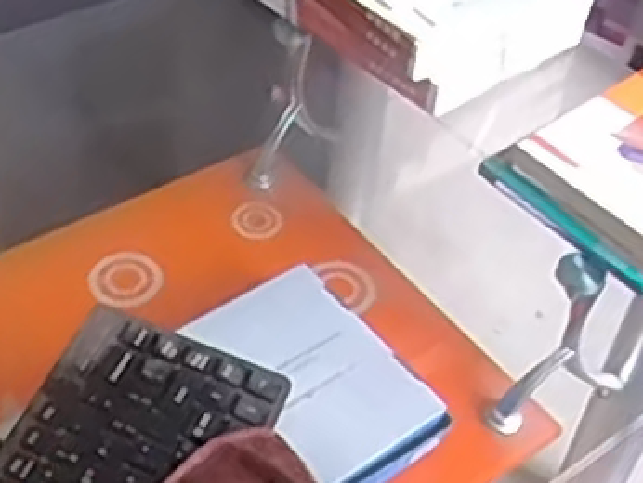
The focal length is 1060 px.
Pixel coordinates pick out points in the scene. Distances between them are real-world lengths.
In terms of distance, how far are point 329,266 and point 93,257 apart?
8.37 inches

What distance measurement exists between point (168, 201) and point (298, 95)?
0.523 ft

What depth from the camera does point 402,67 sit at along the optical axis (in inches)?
32.91

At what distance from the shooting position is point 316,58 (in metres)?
1.026

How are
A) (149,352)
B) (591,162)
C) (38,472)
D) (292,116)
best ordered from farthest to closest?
(292,116) → (591,162) → (149,352) → (38,472)

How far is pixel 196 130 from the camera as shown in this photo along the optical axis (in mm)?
1129

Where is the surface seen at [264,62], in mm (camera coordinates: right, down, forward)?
(-56, -177, 1044)

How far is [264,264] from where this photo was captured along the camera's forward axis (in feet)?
3.225

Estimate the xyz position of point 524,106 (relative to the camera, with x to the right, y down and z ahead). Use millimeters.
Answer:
(194, -128, 1009)

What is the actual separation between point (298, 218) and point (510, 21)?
269mm

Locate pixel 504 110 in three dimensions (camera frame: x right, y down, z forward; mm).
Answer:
(174, -125, 1008)

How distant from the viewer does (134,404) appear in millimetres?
595

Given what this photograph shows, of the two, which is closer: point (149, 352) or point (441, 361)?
point (149, 352)

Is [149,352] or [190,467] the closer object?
[190,467]

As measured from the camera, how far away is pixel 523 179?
0.773 metres

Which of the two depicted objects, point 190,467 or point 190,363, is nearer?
point 190,467

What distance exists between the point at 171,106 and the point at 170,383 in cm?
55.5

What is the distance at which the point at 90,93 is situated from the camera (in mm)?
1110

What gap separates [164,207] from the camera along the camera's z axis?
1005mm

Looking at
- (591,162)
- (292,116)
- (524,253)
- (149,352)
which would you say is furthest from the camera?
(524,253)

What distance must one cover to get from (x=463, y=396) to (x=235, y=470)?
1.104 feet

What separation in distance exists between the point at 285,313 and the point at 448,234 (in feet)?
1.776

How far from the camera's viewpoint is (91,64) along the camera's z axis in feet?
3.575
